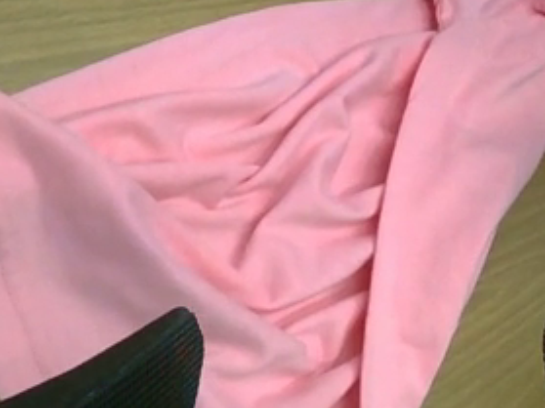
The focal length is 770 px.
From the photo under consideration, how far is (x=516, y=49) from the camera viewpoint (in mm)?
473

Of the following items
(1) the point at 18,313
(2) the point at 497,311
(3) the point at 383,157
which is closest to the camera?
(1) the point at 18,313

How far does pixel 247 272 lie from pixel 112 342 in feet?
0.220

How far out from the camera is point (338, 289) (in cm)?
36.0

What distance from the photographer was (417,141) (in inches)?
15.80

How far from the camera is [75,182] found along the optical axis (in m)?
0.283

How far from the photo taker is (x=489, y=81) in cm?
45.0

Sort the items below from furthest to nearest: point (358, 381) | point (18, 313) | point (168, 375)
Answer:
1. point (358, 381)
2. point (18, 313)
3. point (168, 375)

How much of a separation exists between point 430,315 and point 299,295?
0.073 meters

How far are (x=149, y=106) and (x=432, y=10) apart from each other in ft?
0.702

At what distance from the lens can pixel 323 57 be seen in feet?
1.299

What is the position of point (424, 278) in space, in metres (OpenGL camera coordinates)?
(0.075, -0.037, -0.371)

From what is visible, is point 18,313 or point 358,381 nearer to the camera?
point 18,313

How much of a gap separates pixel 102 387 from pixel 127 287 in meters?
0.192

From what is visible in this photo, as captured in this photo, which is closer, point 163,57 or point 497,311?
point 163,57

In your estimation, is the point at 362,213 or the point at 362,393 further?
the point at 362,213

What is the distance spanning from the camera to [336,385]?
339 millimetres

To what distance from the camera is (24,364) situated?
27.7 centimetres

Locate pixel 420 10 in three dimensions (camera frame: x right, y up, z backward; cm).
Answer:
(8.8, 11.5, -44.8)

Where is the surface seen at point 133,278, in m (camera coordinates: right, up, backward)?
(-0.050, -0.028, -0.295)

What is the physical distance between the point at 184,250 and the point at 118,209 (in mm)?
42

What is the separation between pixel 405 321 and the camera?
36.4 centimetres

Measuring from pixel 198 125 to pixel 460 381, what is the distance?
0.653ft
